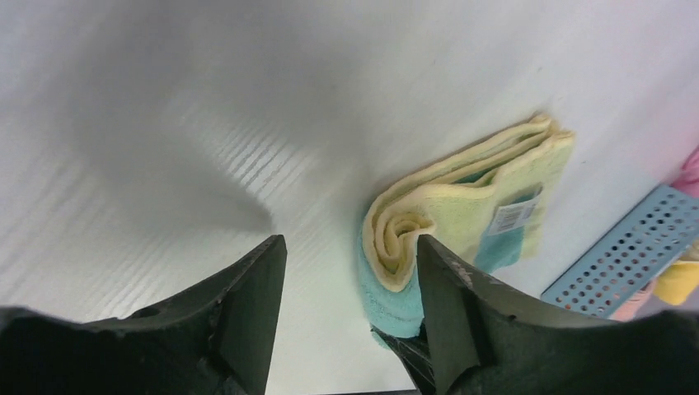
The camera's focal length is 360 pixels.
How far does the surface at (224, 309) sit from the surface at (324, 94)?
Answer:
8.1 cm
Range to the surface at (324, 94)?
Answer:
12.7 cm
What's the distance to the surface at (224, 309) from the camera position?
Answer:
7.7 cm
Which sits further from the lens, the surface at (91, 178) or the surface at (634, 67)?
Answer:
the surface at (634, 67)
distance camera the surface at (606, 210)
Answer:
47.5 cm
Less than 33 cm between the lens and the surface at (552, 262)? (Y/N)
Answer:
N
How much is the distance from the surface at (552, 262) to the surface at (634, 67)?
Answer:
29.9 cm
